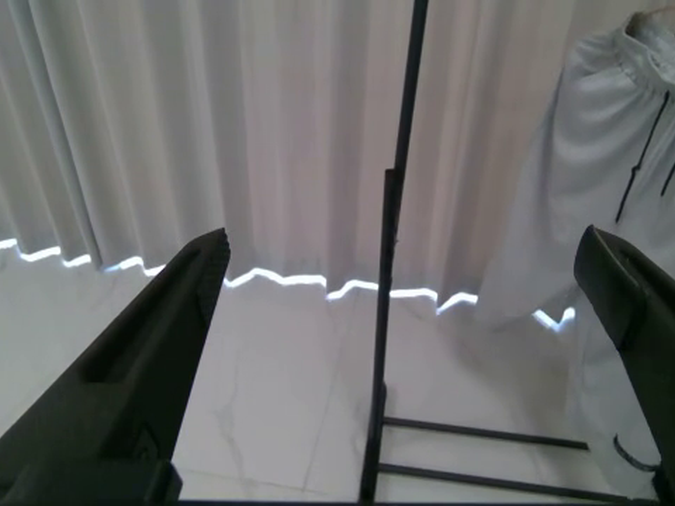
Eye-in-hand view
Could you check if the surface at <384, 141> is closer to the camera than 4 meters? Yes.
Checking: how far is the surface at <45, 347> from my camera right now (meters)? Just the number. 1.475
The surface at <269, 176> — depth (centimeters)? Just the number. 160.2
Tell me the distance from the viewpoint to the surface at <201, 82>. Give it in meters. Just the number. 1.436
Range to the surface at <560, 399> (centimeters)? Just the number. 130.3
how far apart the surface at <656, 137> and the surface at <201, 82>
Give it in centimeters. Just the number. 123.8
